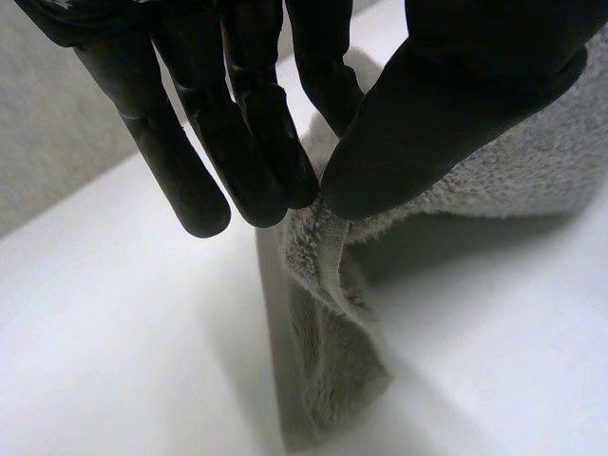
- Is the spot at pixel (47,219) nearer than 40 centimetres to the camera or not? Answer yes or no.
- no
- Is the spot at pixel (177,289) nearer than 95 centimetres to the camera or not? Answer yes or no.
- yes
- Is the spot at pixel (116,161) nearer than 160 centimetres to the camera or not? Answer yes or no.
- yes
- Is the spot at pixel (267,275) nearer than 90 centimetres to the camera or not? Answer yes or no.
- yes
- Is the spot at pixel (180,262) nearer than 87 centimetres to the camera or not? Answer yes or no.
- yes
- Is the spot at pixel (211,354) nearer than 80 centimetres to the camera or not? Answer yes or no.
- yes
